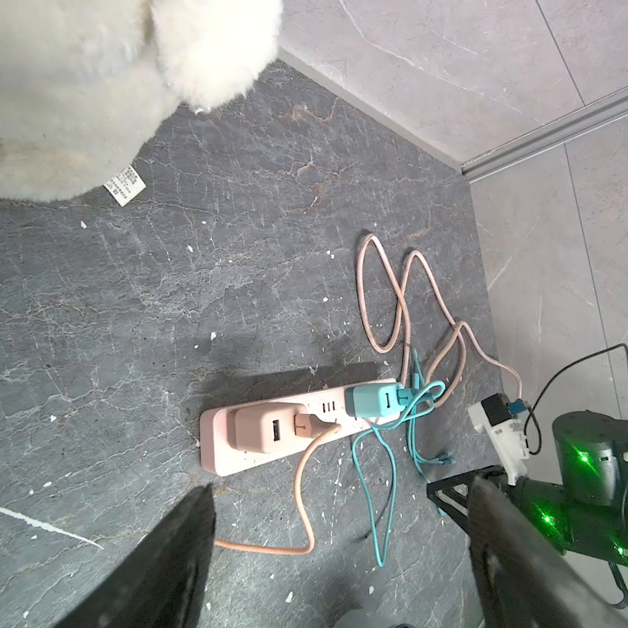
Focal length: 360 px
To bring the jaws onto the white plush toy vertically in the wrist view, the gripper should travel 3.6 inches up.
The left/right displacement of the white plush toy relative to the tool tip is 4.7 inches to the left.
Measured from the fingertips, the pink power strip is 7.4 inches away.
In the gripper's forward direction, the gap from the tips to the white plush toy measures 4.8 inches.
